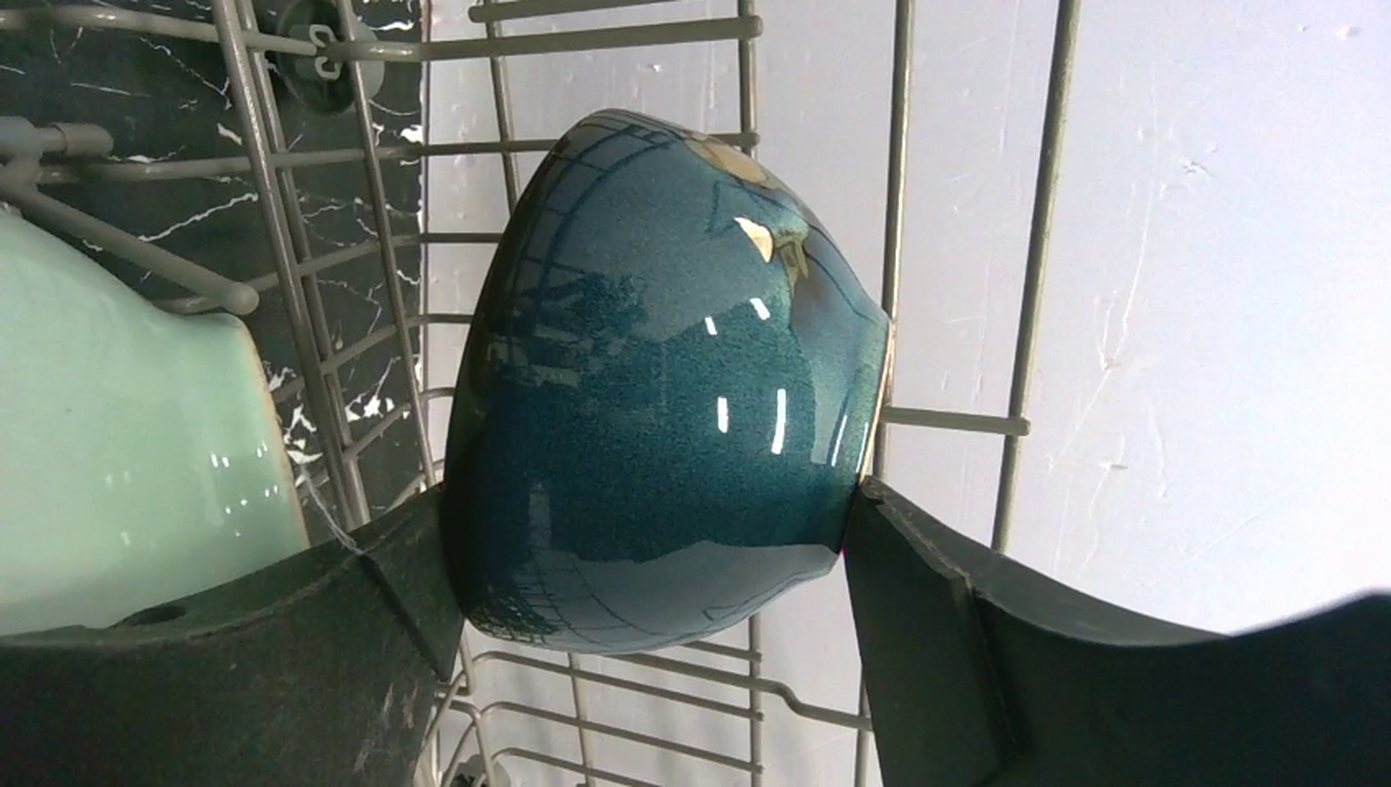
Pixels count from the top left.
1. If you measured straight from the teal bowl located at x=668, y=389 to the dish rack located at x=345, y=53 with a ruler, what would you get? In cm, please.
About 17.6 cm.
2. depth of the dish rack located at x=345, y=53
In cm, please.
About 21.5 cm from the camera.
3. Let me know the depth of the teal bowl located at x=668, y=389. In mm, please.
I'd estimate 118 mm.
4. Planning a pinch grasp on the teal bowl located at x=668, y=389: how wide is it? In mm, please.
Maybe 76 mm.
